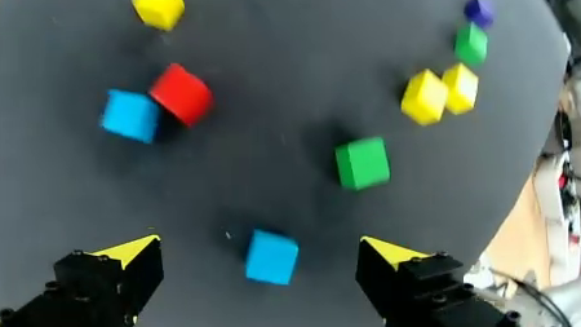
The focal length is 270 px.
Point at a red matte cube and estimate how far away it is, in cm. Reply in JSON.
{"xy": [178, 91], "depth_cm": 18.7}
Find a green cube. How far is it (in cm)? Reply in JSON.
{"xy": [363, 162], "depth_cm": 18.5}
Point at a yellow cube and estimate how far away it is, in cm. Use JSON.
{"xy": [159, 0], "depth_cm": 19.7}
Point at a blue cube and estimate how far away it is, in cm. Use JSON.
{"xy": [274, 252], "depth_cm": 17.2}
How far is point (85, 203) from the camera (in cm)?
19.6
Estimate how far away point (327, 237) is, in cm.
20.4
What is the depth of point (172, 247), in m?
0.196
